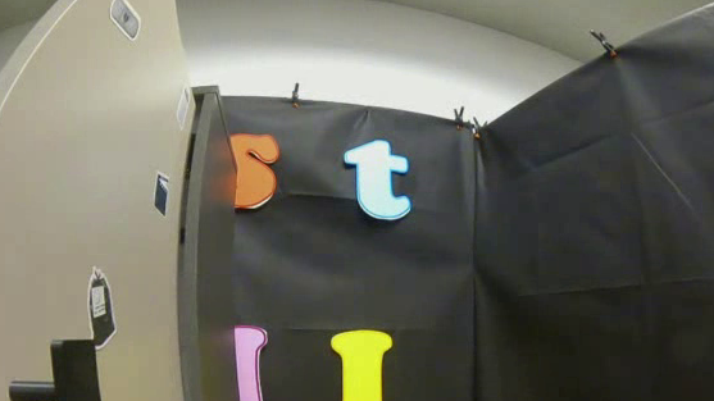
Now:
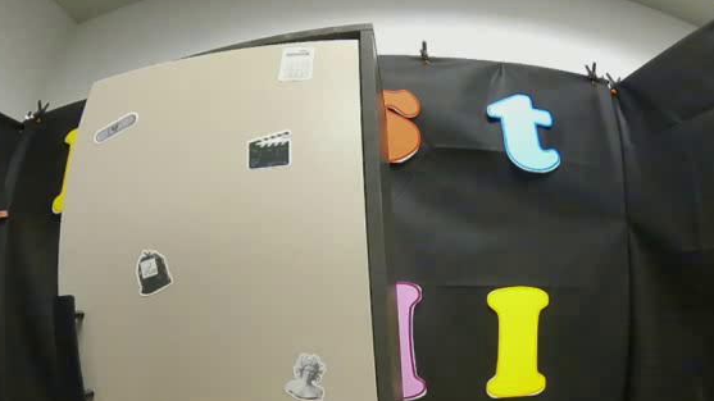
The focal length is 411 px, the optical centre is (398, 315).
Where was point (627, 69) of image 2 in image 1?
[494, 114]
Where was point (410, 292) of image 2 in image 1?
[255, 336]
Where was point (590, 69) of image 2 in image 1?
[457, 113]
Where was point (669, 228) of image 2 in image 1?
[513, 273]
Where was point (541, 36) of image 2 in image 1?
[416, 81]
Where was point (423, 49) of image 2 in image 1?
[295, 91]
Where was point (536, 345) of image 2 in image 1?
[380, 384]
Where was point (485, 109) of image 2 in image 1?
[342, 155]
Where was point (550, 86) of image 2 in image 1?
[414, 131]
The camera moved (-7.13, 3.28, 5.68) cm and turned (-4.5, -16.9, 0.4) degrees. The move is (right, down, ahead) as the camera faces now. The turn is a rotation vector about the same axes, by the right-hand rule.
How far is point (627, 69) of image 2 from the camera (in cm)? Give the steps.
Same point in image 1: (494, 114)
Lens distortion: too large to triangulate
Depth by eye ≈ 91.8 cm
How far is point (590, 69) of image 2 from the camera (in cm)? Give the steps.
Same point in image 1: (457, 113)
Lens distortion: too large to triangulate
Depth by eye ≈ 89.1 cm
